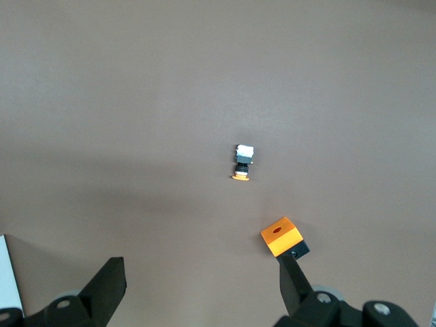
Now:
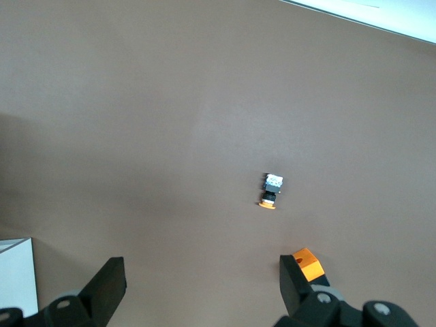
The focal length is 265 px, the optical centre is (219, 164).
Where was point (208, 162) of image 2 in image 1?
[176, 139]
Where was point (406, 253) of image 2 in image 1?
[386, 211]
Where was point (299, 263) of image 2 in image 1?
[277, 232]
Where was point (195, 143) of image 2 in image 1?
[160, 121]
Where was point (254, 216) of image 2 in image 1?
[229, 190]
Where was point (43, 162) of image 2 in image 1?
[5, 156]
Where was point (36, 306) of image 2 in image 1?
[19, 301]
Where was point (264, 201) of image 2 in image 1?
[237, 173]
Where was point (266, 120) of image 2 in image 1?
[231, 90]
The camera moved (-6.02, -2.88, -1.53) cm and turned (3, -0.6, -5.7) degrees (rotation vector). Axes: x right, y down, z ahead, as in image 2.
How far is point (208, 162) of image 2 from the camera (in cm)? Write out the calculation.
In image 1: (176, 139)
Lens distortion: small
With the camera's turn undone = (176, 139) rotated by (-3, 0.6, 5.7) degrees = (181, 149)
Parallax in x = 181 − 208 = -27 px
Pixels from centre = 181 − 219 = -38 px
Depth = (focal length × move right − pixels from centre × move ahead) ÷ parallax = (265 × (-6.02) − (-38) × (-1.53)) ÷ (-27) = (-1595.3 − 58.14) ÷ (-27) = -1653.44 ÷ (-27) = 61.2 cm
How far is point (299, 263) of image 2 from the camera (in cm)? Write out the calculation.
In image 1: (277, 232)
Lens distortion: small
With the camera's turn undone = (277, 232) rotated by (-3, 0.6, 5.7) degrees = (273, 253)
Parallax in x = 273 − 299 = -26 px
Pixels from centre = 273 − 219 = 54 px
Depth = (focal length × move right − pixels from centre × move ahead) ÷ parallax = (265 × (-6.02) − 54 × (-1.53)) ÷ (-26) = (-1595.3 − (-82.62)) ÷ (-26) = -1512.68 ÷ (-26) = 58.2 cm
